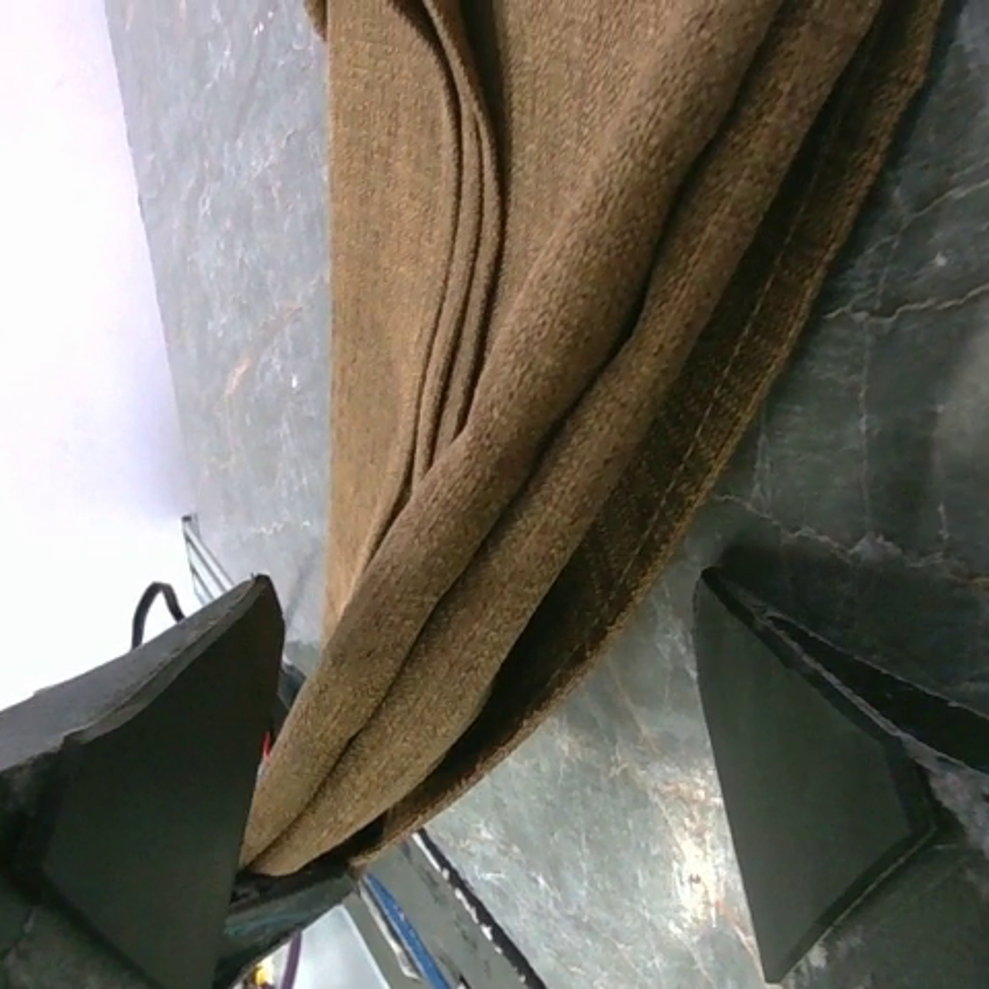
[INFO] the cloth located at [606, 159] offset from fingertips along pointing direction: 20mm.
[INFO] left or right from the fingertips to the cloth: Right.
